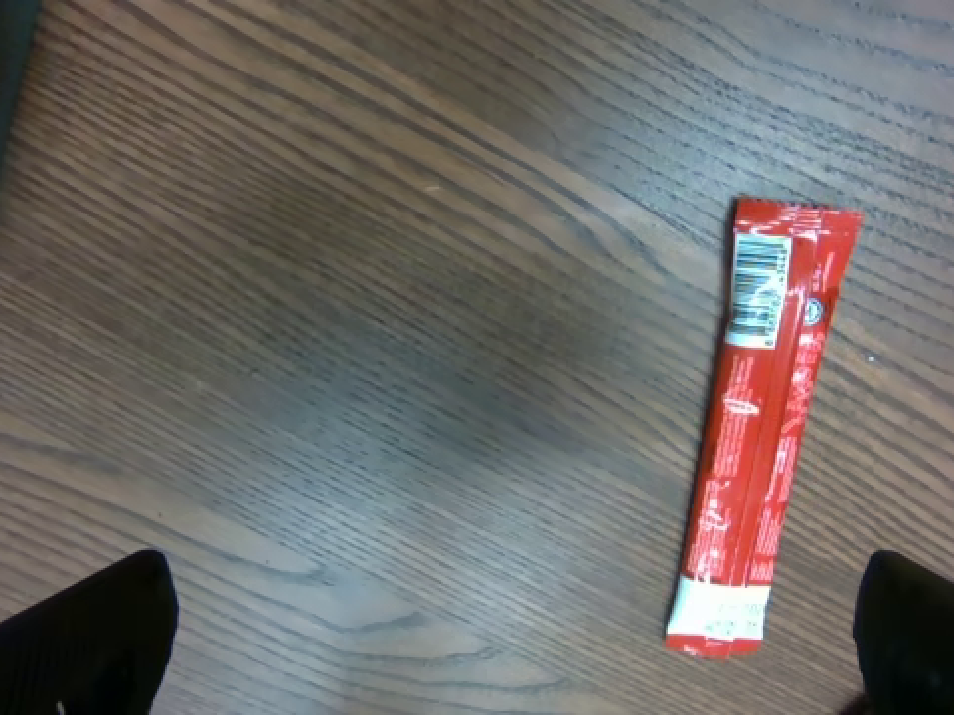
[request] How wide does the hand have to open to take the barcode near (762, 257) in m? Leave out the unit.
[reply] 0.015
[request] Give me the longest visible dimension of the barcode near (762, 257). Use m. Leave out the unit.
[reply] 0.032
